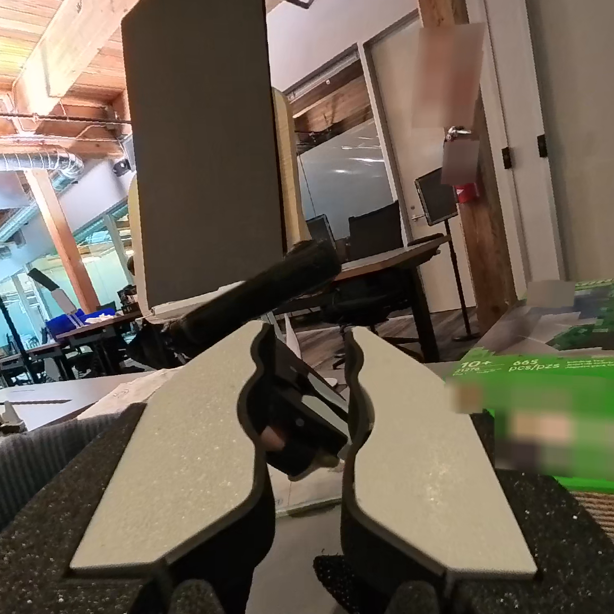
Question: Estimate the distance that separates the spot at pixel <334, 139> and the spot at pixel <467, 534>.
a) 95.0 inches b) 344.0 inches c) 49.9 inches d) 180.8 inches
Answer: d)

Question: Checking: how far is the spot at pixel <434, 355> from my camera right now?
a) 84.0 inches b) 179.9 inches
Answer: a)

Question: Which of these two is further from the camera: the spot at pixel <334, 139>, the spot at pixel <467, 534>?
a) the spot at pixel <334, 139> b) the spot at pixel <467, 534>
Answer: a)

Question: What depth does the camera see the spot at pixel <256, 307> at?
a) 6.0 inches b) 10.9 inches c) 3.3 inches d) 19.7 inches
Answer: b)

